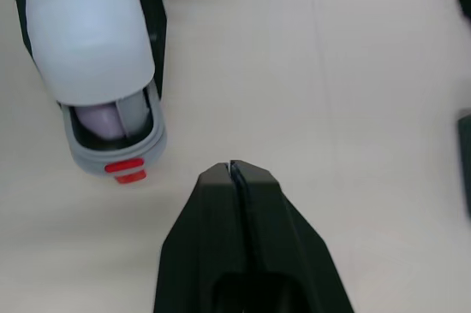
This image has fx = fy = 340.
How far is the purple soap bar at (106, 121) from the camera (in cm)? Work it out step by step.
True size ≈ 1.7 cm
Opposite edges: (83, 124), (120, 120)
Size in pixels = √((120 - 83)² + (124 - 120)²) = 37 px
Depth = focal length · true size / size in pixels = 340 · 1.7 / 37 = 15.6 cm
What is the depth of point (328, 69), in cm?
28.2
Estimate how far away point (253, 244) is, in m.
0.062
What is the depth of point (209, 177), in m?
0.081
